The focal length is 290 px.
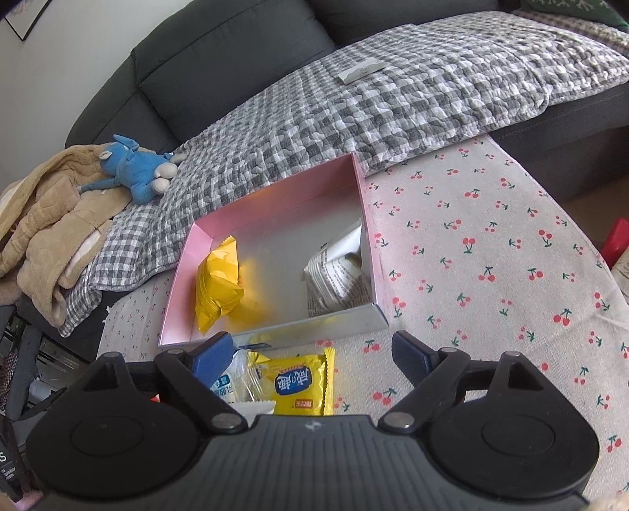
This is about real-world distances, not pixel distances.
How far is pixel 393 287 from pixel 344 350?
0.233 ft

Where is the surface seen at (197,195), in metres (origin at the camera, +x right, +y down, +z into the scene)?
(-0.196, -0.123, 0.461)

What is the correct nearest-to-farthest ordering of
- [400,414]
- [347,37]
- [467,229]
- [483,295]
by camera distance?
1. [400,414]
2. [483,295]
3. [467,229]
4. [347,37]

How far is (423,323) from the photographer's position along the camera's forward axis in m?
0.222

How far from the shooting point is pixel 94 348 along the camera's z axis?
2.604 ft

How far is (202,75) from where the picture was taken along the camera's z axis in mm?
676

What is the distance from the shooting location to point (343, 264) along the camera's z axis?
245 mm

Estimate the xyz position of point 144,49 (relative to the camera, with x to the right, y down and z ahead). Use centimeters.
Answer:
(-57.8, -75.1, 66.6)

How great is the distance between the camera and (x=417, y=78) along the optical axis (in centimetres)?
32.1

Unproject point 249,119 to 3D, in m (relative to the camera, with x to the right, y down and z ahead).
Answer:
(-0.144, -0.340, 0.600)

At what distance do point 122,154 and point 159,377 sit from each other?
89.7 centimetres

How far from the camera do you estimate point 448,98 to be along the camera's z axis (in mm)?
300

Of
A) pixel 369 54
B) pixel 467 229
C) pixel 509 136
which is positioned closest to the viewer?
pixel 467 229

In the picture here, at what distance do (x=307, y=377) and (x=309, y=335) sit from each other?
0.039 m

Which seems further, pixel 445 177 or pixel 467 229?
pixel 445 177

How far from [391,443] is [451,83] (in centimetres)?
41.1

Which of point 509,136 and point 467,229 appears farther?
point 509,136

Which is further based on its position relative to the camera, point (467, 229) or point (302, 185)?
point (302, 185)

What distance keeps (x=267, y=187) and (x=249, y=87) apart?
538mm

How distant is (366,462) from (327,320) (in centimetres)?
17.9

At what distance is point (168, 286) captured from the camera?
1.520 ft

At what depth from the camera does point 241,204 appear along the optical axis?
38.4cm

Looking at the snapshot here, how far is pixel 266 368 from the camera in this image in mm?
241
